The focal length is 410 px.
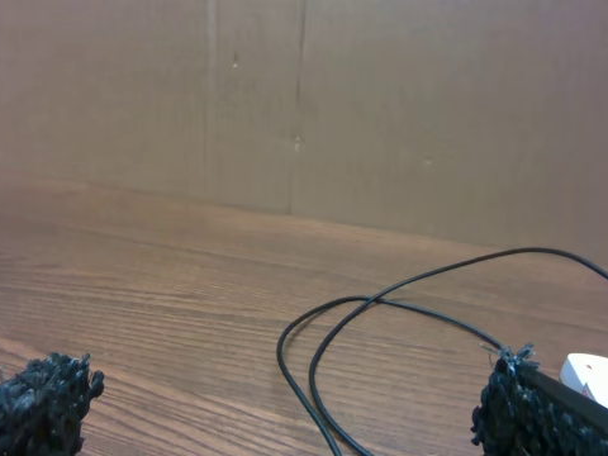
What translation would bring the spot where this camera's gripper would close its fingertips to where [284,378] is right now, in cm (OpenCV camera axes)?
(-1.3, 9.0, 24.6)

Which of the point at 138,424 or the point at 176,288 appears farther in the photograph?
the point at 176,288

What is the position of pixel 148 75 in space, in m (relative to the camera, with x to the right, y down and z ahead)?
(-0.243, -0.239, 0.633)

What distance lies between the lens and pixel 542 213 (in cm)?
56.6

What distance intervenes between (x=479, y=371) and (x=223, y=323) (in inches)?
9.38

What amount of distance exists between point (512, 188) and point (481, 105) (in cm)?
12.0

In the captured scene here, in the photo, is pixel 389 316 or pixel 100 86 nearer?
pixel 389 316

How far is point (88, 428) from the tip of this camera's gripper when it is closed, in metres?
0.265

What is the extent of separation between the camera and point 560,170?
0.539 meters

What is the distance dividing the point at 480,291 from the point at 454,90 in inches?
10.17

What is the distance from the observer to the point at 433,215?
0.605 meters

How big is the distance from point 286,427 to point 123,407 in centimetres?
12.4

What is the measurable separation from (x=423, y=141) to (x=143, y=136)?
0.445 m

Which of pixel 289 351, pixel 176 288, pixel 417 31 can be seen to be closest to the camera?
pixel 289 351

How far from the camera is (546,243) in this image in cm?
58.0

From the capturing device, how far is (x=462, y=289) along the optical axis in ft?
1.597

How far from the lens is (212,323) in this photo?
1.313 feet

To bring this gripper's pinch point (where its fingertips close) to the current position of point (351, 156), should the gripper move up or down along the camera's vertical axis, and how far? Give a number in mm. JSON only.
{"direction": "up", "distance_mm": 139}

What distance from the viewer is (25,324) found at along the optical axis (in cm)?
38.0

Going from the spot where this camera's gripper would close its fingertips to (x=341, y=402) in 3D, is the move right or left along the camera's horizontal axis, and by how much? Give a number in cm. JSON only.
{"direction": "right", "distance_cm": 3.2}

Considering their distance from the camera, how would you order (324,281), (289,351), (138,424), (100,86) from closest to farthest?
1. (138,424)
2. (289,351)
3. (324,281)
4. (100,86)

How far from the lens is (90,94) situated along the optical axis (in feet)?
2.200

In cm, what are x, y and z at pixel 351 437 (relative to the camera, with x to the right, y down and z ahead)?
(3.4, 14.9, 29.4)

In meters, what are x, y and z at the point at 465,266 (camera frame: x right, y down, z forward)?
(0.209, 0.050, 0.539)

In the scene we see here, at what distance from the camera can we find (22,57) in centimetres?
67.6

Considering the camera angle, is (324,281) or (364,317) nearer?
(364,317)

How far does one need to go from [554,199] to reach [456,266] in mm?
164
